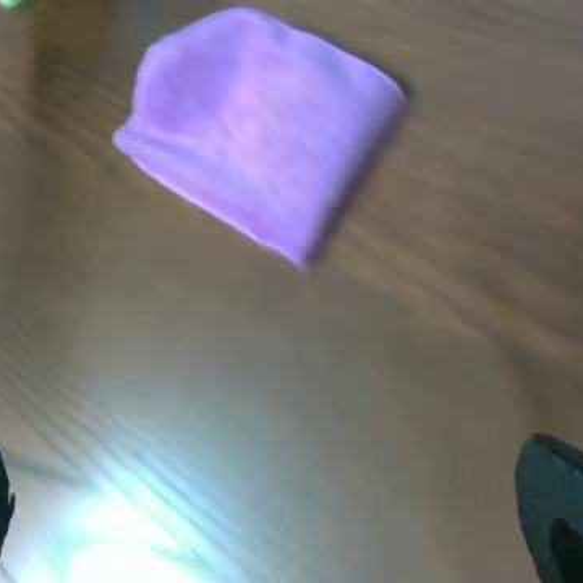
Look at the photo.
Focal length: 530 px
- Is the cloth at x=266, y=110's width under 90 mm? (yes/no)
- no
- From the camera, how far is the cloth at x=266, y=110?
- 316 mm
